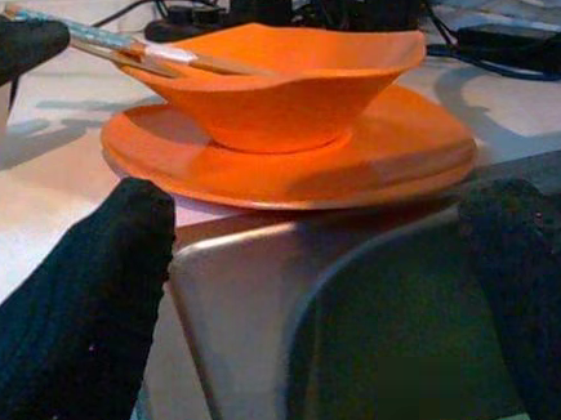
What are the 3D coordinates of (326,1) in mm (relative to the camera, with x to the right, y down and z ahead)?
(63, -284, 682)

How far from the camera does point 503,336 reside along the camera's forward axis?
0.291 ft

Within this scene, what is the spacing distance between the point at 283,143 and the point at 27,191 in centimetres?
15.1

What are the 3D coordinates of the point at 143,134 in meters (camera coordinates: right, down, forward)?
(-0.090, -0.050, 0.337)

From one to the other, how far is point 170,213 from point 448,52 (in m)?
0.519

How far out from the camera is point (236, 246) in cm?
23.9

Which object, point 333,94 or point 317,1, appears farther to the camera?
point 317,1

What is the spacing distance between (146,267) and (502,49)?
523 mm

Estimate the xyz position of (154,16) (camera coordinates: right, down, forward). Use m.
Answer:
(-0.197, -0.302, 0.785)

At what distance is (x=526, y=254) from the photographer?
3.12 inches

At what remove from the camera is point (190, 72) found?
12.62 inches

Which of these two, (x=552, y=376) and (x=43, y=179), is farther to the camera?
(x=43, y=179)

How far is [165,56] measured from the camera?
324 mm

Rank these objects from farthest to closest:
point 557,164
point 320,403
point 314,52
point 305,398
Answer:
1. point 314,52
2. point 557,164
3. point 320,403
4. point 305,398

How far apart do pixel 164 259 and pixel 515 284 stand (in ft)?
0.196

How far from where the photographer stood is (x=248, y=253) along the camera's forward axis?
23.5 cm

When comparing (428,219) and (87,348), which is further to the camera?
(428,219)

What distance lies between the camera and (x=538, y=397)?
7.8 cm

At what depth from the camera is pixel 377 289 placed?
0.823 ft

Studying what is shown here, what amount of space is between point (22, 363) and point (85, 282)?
1.2cm

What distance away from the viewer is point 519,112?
39.6cm

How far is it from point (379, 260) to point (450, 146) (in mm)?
92

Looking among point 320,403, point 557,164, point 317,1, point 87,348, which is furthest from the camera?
point 317,1
